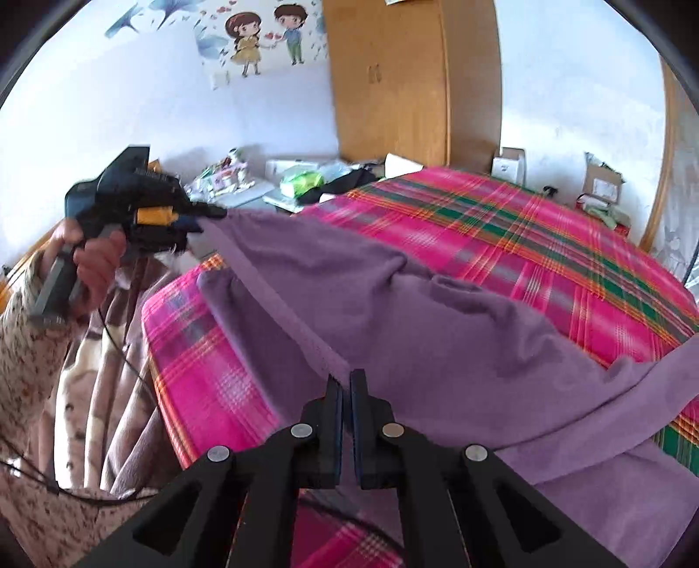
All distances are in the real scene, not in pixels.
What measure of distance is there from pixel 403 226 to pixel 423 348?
23.6 centimetres

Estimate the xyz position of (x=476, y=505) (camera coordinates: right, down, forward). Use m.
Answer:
(0.032, 0.049, 0.047)

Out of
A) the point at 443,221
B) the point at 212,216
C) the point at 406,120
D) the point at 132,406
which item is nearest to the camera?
the point at 212,216

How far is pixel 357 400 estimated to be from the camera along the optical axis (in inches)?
3.83

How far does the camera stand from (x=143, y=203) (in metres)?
0.193

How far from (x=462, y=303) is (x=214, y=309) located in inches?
9.12

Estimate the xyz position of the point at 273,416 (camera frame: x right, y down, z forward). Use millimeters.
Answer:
(-54, 80, 180)

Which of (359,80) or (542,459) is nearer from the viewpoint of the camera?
(542,459)

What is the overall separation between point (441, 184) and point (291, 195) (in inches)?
21.19

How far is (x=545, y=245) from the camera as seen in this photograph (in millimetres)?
308

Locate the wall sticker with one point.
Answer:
(267, 39)

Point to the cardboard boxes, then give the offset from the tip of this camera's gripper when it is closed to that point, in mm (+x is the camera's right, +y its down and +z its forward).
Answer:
(510, 165), offset (857, -781, 951)

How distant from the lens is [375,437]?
78mm

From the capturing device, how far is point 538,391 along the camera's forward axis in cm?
14.3

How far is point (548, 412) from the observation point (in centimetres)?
13.0

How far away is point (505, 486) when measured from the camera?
5.1 centimetres

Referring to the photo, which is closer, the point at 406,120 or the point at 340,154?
the point at 406,120

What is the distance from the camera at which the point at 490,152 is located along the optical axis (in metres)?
1.133

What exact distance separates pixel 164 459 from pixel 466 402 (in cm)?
51.8
